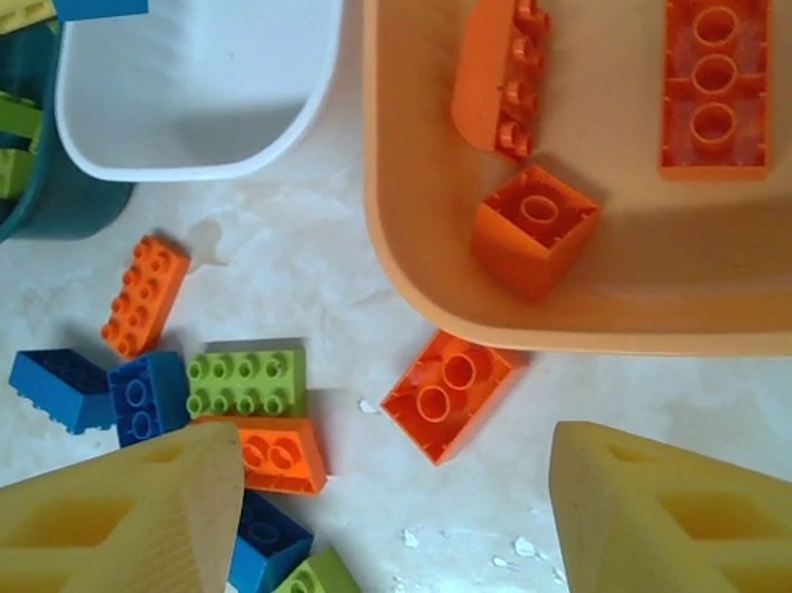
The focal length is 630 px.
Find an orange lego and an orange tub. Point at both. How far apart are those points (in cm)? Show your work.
Orange lego: pixel (453, 396), depth ≈ 23.2 cm
Orange tub: pixel (408, 208), depth ≈ 21.9 cm
Difference in the image plane ≈ 7.1 cm
Depth difference = 23.2 − 21.9 = 1.3 cm
Total distance = √(difference in the image plane² + depth difference²) = √(7.1² + 1.3²) = 7.2 cm
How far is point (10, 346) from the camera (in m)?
0.402
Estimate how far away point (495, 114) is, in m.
0.225
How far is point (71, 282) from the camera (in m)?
0.381
